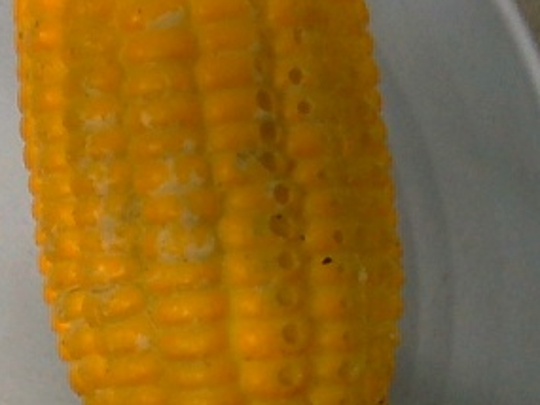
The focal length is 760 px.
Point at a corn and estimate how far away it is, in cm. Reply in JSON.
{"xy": [201, 91], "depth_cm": 8.1}
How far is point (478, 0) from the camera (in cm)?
13.3
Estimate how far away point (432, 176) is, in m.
0.144
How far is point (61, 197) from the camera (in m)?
0.089
